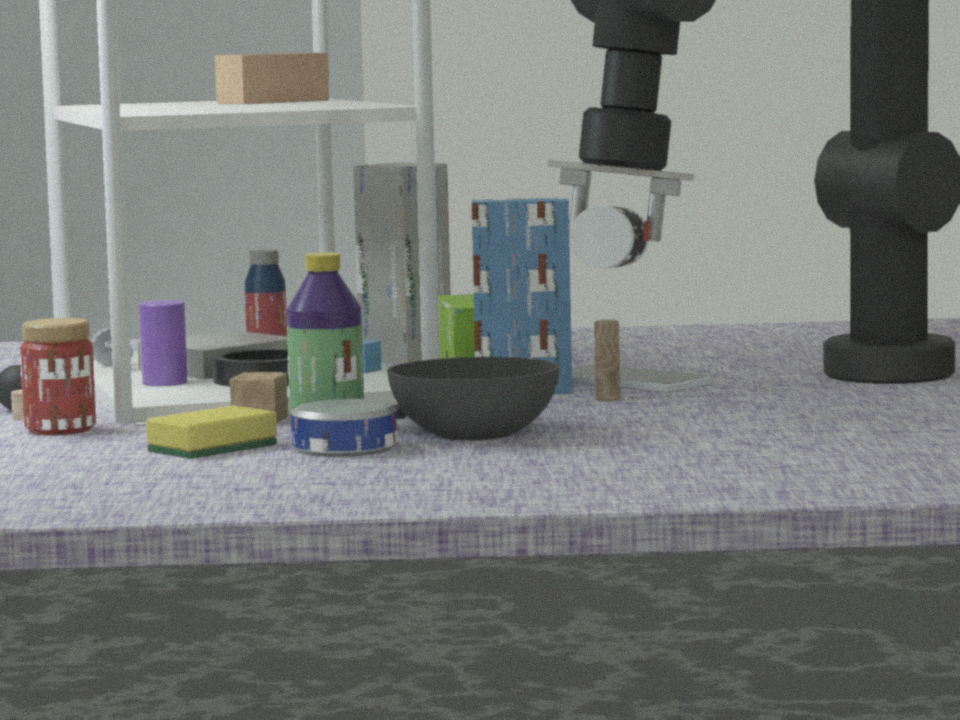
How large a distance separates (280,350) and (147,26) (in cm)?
478.5

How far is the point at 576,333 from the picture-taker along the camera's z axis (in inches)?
109.17

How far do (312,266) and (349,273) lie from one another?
18.882 ft

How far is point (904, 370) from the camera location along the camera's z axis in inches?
91.69

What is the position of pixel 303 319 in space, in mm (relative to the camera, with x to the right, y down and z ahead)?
(-148, -34, 2110)

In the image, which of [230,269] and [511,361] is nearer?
[511,361]

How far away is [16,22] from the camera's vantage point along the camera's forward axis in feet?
21.711

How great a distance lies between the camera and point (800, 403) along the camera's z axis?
2230 millimetres

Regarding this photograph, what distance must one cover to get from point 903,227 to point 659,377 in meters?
0.264

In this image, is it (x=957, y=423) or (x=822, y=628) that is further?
(x=822, y=628)

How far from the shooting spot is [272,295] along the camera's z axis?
256.3 cm

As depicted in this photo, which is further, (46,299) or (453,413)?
(46,299)

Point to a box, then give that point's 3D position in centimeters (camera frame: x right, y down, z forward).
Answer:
[395,254], at (-8.5, -10.6, 254.1)

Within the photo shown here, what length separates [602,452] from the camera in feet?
6.559

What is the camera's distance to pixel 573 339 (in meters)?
2.721

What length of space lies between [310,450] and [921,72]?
2.344ft

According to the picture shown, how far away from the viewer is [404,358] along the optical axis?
2549mm

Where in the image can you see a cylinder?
(607, 360)

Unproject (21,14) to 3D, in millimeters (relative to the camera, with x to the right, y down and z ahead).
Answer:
(-1206, -908, 6631)
